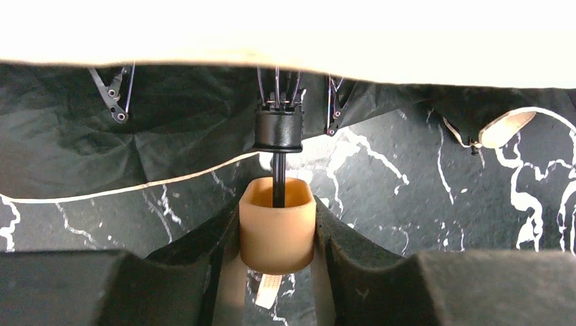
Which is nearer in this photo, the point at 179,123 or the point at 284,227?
the point at 284,227

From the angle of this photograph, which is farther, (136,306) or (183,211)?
(183,211)

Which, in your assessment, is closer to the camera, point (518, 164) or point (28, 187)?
point (28, 187)

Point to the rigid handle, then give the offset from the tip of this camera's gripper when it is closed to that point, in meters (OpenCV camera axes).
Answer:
[275, 240], offset (0.000, 0.009, -0.043)

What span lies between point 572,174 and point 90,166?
30.0 centimetres

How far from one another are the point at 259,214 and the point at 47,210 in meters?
0.099

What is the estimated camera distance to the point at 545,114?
0.607ft

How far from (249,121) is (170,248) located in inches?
3.01

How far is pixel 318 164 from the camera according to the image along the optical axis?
0.156m

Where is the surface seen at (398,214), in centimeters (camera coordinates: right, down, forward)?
(7.0, 2.9, 17.7)

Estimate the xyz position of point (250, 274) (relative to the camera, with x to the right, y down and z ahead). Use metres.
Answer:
(-0.018, 0.060, 0.163)

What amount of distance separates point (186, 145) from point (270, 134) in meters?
0.049

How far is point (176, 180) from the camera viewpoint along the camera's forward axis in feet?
0.460

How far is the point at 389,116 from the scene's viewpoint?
15.9 centimetres

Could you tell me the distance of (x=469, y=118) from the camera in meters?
0.157

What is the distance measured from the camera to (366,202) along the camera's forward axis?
0.169 metres

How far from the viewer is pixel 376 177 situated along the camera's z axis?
166mm

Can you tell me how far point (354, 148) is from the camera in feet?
0.520
